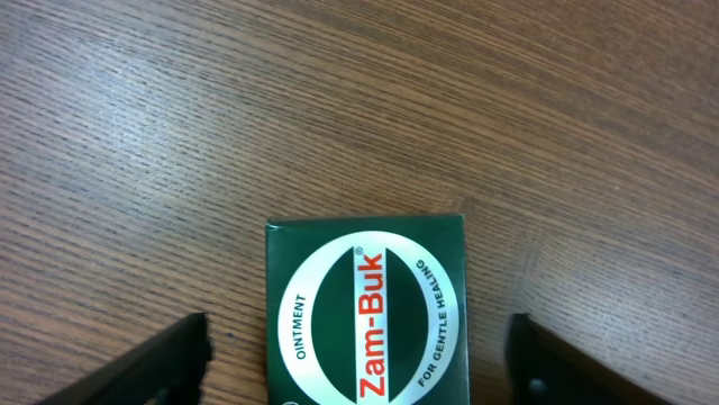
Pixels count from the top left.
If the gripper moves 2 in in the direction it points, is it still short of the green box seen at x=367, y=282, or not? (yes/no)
No
